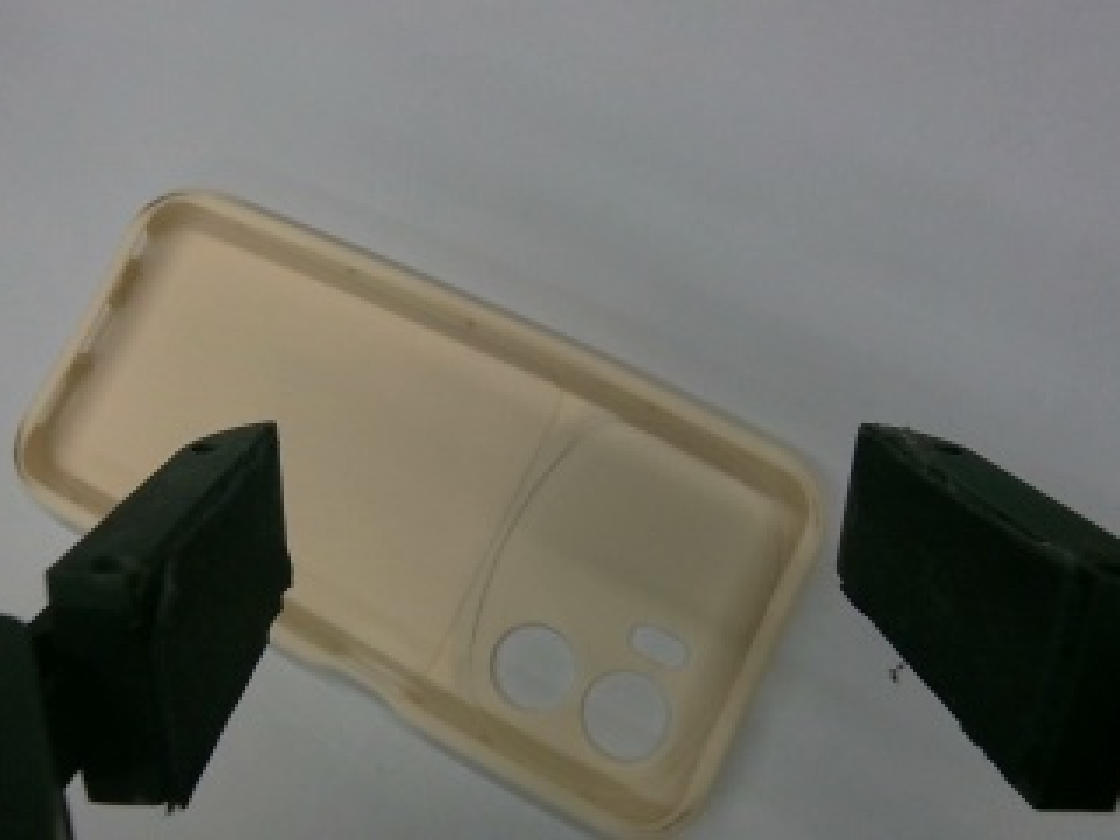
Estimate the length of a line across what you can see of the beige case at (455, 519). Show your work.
Actual span: about 17.1 cm
Endpoints: (80, 332), (756, 670)
Apparent span = sqrt((756 - 80)^2 + (670 - 332)^2) = 756 px
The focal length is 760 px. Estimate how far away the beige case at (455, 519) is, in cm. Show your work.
Depth = focal length * actual span / apparent span = 760 * 17.1 / 756 = 17.2 cm
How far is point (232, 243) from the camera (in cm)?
18.6
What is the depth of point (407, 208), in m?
0.183
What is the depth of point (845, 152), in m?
0.172
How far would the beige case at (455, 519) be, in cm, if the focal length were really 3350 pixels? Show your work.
Depth = focal length * actual span / apparent span = 3350 * 17.1 / 756 = 75.8 cm
